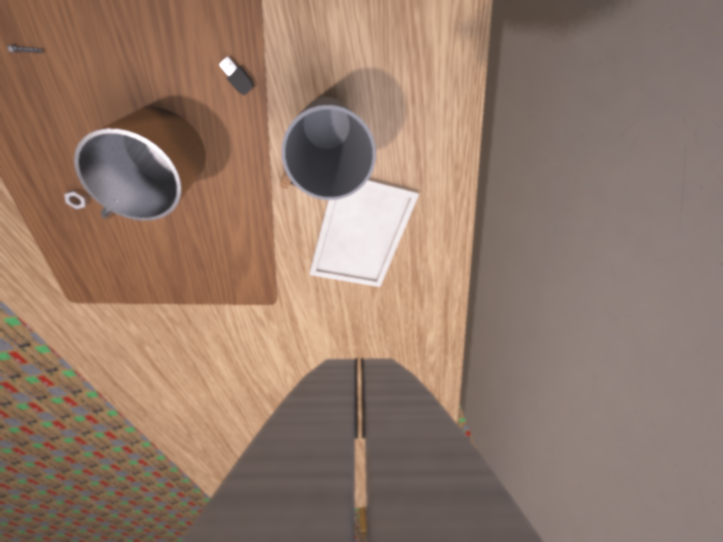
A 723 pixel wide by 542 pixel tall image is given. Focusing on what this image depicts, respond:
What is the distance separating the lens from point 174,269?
47.7cm

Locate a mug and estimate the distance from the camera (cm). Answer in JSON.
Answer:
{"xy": [138, 167], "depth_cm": 38.6}

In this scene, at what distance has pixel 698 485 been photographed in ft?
1.112

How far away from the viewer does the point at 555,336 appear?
1.818ft

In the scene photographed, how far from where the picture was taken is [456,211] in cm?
47.1

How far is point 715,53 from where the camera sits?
0.261 m

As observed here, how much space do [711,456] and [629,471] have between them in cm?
14.3

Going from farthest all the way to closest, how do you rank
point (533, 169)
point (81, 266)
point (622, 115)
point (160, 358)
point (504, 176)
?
point (504, 176), point (160, 358), point (533, 169), point (81, 266), point (622, 115)

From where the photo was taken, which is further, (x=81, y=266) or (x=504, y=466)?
(x=504, y=466)

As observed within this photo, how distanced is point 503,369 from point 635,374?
0.426 meters

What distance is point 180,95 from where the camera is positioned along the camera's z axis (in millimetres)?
352

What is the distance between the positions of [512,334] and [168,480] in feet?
8.143

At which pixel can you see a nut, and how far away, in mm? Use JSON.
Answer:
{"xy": [73, 201], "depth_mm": 400}

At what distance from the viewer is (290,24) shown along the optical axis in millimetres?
327

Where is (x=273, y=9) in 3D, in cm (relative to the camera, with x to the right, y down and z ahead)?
(-8.4, -24.9, 31.9)

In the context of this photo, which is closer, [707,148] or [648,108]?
[707,148]

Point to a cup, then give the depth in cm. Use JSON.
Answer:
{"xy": [328, 151], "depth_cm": 39.3}

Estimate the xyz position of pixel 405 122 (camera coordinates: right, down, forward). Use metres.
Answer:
(0.051, -0.173, 0.393)

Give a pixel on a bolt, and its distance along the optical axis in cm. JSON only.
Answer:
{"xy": [23, 49], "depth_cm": 31.3}

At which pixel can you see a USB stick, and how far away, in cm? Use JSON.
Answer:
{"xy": [237, 76], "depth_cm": 33.8}

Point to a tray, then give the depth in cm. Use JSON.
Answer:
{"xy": [363, 233], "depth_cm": 47.2}

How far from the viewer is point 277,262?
0.490 m

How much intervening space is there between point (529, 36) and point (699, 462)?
0.561m
